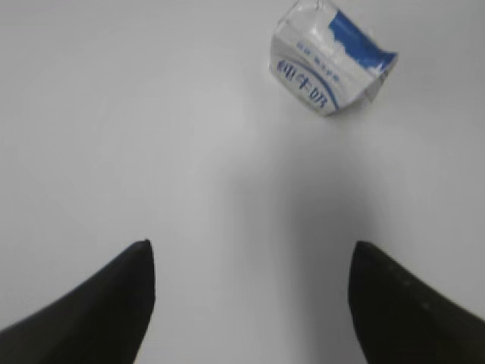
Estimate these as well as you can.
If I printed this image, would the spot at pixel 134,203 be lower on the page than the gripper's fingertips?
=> no
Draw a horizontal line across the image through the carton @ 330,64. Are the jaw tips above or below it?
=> below
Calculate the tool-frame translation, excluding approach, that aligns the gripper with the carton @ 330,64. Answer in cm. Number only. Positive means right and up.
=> (+4.4, +5.6)
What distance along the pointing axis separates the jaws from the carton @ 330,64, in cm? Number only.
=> 11.4
